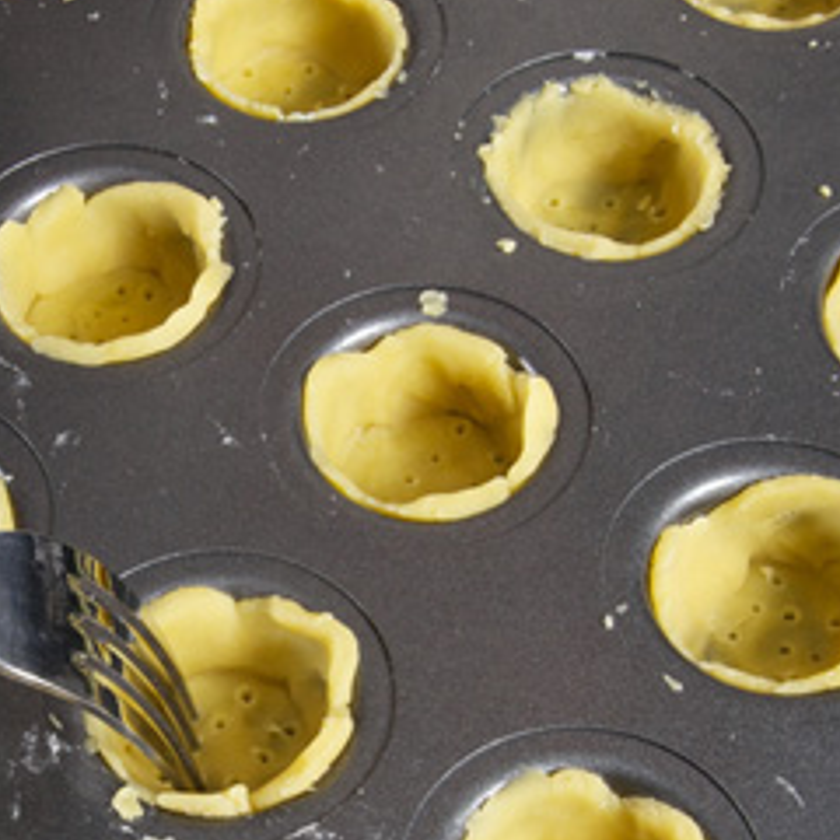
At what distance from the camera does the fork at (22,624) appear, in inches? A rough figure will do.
Close to 20 in.

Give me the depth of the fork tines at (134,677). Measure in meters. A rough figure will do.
Looks like 0.50 m.

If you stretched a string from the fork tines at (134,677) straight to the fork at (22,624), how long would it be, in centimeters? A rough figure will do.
My estimate is 2 cm.

